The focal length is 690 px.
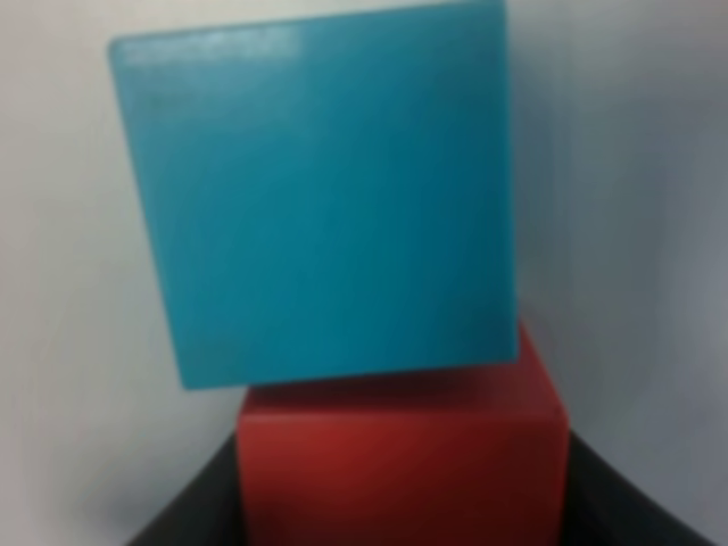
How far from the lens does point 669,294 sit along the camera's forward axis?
12.4 centimetres

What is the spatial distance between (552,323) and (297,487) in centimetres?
5.5

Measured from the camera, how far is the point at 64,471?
0.439 feet

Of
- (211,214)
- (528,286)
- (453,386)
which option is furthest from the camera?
(528,286)

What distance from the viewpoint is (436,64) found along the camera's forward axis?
7.4 cm

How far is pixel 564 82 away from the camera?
112 millimetres

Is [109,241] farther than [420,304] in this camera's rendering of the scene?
Yes

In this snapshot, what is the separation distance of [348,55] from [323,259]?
0.076 ft

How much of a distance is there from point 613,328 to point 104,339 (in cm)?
9.2

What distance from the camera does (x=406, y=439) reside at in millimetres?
95

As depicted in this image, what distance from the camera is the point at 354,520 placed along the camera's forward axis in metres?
0.10

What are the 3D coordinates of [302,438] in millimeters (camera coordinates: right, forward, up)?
(-9, 96, -23)

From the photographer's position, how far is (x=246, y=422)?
95mm

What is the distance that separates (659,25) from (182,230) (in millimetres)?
81

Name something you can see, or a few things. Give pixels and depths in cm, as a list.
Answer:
- red cube (400, 455): 9.6 cm
- cyan cube (324, 193): 7.9 cm

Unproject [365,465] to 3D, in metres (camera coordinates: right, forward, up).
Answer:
(0.000, 0.097, -0.027)

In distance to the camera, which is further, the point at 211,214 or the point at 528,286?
the point at 528,286

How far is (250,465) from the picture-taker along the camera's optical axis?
0.10m
